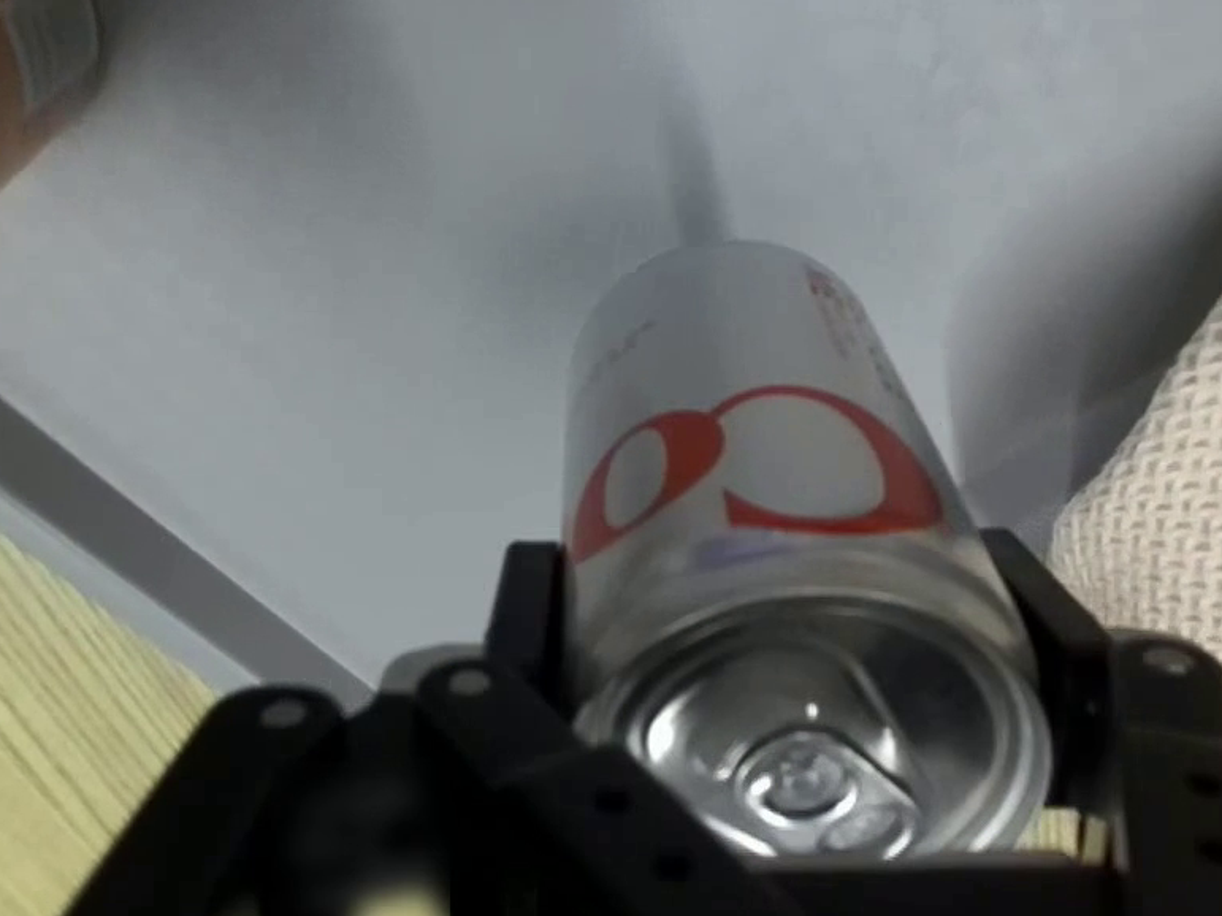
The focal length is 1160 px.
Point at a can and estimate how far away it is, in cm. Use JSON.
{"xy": [805, 656], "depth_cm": 12.9}
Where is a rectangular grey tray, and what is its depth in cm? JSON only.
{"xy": [213, 366], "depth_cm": 26.9}
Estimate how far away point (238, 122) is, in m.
0.237
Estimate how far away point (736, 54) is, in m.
0.232
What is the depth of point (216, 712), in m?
0.115
